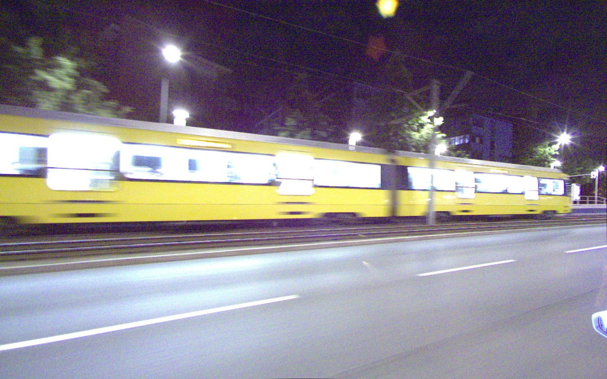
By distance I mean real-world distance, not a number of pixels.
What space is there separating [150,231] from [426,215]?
42.3 ft

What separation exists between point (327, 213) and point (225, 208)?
15.3 feet

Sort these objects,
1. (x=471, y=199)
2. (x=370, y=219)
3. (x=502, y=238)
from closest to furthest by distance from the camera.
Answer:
(x=502, y=238), (x=370, y=219), (x=471, y=199)

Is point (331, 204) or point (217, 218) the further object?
point (331, 204)

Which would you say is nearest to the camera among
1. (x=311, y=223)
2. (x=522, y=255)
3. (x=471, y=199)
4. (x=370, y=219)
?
(x=522, y=255)

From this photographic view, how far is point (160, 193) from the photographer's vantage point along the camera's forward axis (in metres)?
10.6

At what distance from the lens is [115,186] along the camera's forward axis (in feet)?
32.7

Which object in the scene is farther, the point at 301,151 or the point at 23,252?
the point at 301,151

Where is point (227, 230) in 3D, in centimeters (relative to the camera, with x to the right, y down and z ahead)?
(-295, 141, 1173)

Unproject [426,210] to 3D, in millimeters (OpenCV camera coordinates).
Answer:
(6448, 951, 16668)

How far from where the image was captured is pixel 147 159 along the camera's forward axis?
1059 centimetres

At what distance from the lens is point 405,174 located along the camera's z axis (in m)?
16.3

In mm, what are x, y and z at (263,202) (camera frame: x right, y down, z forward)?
(-1677, 424, 12357)

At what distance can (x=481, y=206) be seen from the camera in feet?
63.0

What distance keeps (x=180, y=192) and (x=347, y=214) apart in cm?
739

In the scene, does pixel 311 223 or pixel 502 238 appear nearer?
pixel 502 238

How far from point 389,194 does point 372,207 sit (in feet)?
4.10

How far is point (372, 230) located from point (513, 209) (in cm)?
1515

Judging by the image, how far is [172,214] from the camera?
35.4 ft

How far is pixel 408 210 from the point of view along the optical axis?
1623 cm

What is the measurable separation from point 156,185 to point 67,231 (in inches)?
148

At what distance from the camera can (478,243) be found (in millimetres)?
9327

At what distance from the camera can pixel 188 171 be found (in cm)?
1204
